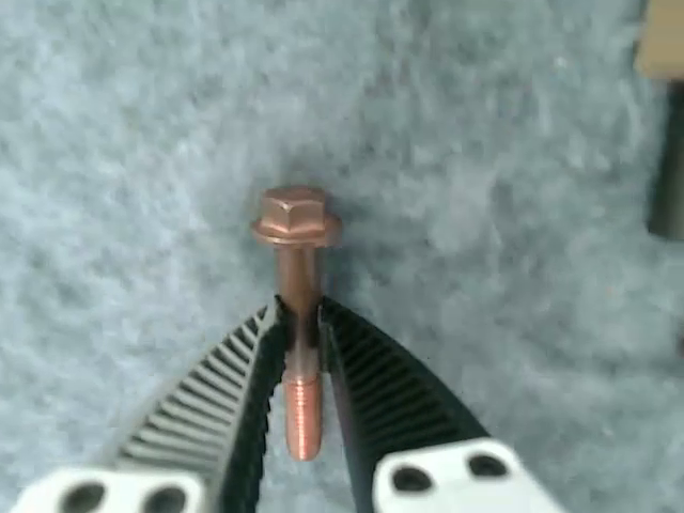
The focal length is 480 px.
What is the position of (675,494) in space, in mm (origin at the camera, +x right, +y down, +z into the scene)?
(105, 74, 149)

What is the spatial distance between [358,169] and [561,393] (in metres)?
0.086

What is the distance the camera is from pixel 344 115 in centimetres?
11.9

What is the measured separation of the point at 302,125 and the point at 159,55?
0.122ft

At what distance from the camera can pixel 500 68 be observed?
0.387ft

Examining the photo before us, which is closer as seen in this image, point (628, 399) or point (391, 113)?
point (391, 113)

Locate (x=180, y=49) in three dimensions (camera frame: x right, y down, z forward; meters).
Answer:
(-0.038, -0.049, 0.115)

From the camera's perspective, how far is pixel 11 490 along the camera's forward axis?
0.139 meters

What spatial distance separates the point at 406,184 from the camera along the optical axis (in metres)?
0.123

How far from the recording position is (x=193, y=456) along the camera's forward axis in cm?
7.8

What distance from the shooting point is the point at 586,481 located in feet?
0.479

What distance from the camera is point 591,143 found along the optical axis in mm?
123

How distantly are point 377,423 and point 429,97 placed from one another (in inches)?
3.07

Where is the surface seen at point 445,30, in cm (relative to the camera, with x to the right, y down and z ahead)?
(2.5, -5.4, 11.6)

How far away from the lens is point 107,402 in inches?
5.27

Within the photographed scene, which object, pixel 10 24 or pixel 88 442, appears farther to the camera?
pixel 88 442

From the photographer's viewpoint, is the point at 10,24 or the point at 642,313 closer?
the point at 10,24

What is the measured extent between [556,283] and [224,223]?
0.294 feet

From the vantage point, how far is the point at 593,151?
0.405ft

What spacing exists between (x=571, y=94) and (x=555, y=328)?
0.062 metres

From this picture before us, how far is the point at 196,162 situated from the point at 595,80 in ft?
0.331
